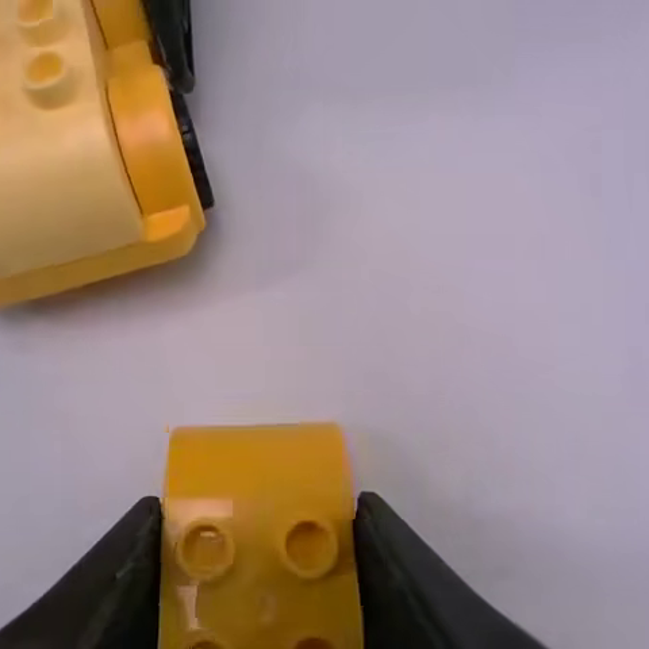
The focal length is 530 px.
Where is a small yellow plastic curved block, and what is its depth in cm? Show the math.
Pixel: (260, 573)
Edge pixels: (164, 536), (350, 536)
Apparent size = 350 - 164 = 186 px
True size ≈ 2.9 cm
Depth = focal length · true size / apparent size = 530 · 2.9 / 186 = 8.3 cm
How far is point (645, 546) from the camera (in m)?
0.10
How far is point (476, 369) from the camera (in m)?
0.12
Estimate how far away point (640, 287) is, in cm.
12.4
